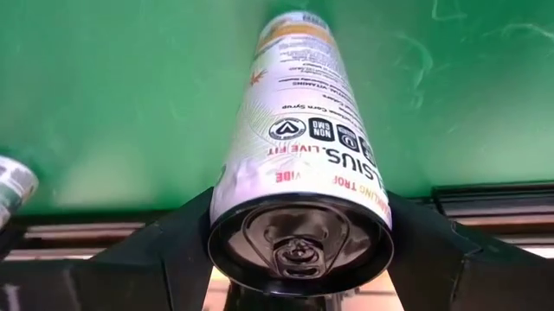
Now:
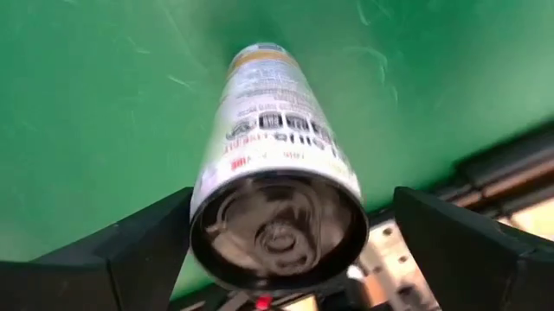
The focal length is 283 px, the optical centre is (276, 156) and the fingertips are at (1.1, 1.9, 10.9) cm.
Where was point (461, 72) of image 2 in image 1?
[490, 109]
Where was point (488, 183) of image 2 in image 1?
[454, 216]
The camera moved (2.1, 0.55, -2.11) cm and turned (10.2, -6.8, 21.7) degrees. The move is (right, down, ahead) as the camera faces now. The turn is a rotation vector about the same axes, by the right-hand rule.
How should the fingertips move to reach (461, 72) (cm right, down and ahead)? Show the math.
Same point in image 1: (490, 109)
Lens distortion: small
Corrected for the turn = (490, 109) rotated by (-10.2, 6.8, -21.7) degrees = (511, 70)
Disparity in x = 511 − 461 = 50 px
Pixels from centre = 511 − 276 = 235 px
Depth = (focal length × move right − pixels from centre × move ahead) / disparity = (283 × 2.1 − 235 × (-2.11)) / 50 = (594.3 − (-495.85)) / 50 = 1090.15 / 50 = 21.8 cm
Right of the camera ≈ 14.5 cm
Down from the camera ≈ -6.6 cm
From the fingertips = (right, down, depth) − fingertips = (14.5, -6.6, 21.8) − (1.1, 1.9, 10.9) = (13.4, -8.5, 10.9) cm
Between the fingers? no
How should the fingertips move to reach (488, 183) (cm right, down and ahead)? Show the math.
Same point in image 1: (454, 216)
Lens distortion: small
Corrected for the turn = (454, 216) rotated by (-10.2, 6.8, -21.7) degrees = (533, 190)
Disparity in x = 533 − 488 = 45 px
Pixels from centre = 533 − 276 = 257 px
Depth = (focal length × move right − pixels from centre × move ahead) / disparity = (283 × 2.1 − 257 × (-2.11)) / 45 = (594.3 − (-542.27)) / 45 = 1136.57 / 45 = 25.3 cm
Right of the camera ≈ 19.3 cm
Down from the camera ≈ 2.5 cm
From the fingertips = (right, down, depth) − fingertips = (19.3, 2.5, 25.3) − (1.1, 1.9, 10.9) = (18.2, 0.6, 14.4) cm
Between the fingers? no
